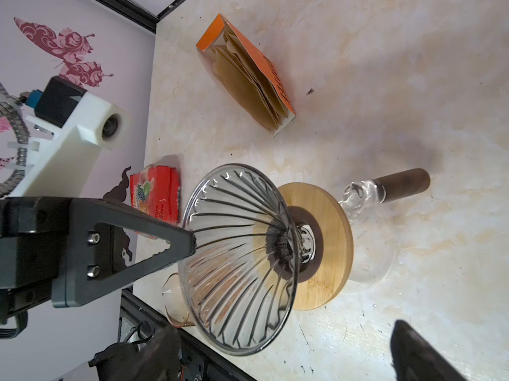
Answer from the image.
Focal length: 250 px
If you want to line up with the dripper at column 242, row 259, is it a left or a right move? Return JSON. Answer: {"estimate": "left"}
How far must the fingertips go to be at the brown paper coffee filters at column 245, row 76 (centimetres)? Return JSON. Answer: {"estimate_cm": 33.1}
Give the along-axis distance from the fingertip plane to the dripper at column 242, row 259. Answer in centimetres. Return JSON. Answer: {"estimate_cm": 9.5}
